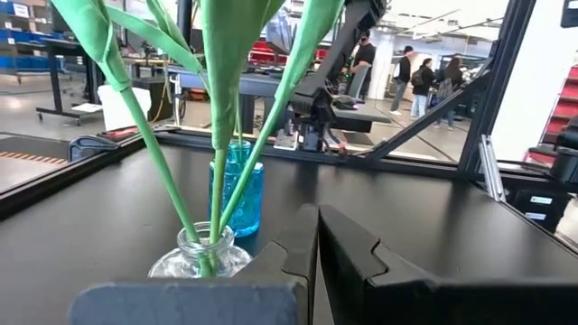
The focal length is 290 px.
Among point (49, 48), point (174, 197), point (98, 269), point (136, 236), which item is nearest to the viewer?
point (174, 197)

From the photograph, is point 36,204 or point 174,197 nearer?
point 174,197

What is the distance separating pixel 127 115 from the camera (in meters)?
2.794

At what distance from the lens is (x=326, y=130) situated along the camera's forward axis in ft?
2.140

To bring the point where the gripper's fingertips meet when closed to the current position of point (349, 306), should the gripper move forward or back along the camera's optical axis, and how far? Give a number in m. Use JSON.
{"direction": "back", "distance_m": 0.041}

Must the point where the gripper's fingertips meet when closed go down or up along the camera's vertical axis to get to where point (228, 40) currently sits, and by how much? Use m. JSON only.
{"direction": "up", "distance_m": 0.053}

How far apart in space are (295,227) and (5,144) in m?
3.668

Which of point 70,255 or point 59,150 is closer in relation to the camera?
point 70,255

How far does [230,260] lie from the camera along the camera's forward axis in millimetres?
169

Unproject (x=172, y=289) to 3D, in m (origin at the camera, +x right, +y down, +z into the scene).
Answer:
(-0.014, 0.015, 0.034)

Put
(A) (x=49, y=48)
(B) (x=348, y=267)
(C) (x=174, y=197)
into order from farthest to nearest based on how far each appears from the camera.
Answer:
(A) (x=49, y=48) → (C) (x=174, y=197) → (B) (x=348, y=267)

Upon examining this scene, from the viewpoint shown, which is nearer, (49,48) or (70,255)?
(70,255)

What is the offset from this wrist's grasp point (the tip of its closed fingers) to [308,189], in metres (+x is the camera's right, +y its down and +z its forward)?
(0.019, 0.023, 0.400)

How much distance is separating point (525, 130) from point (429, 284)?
442.8 centimetres

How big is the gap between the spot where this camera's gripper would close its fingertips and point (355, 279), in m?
0.046

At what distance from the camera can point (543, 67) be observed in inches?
127.13

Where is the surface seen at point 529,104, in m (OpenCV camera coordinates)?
(2.771, -0.708, 3.368)

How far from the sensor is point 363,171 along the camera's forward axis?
63.1 cm

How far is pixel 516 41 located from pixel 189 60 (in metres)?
0.630

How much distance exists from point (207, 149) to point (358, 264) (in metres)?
0.617

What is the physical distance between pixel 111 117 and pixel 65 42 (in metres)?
1.425

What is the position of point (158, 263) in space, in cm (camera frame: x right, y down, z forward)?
(-7.7, 5.7, 16.8)

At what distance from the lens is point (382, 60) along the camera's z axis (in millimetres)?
4085

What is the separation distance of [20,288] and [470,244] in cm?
49.2

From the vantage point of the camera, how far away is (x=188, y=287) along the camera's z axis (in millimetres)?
34

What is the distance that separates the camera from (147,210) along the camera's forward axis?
14.92 inches

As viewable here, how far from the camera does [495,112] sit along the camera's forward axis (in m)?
0.615
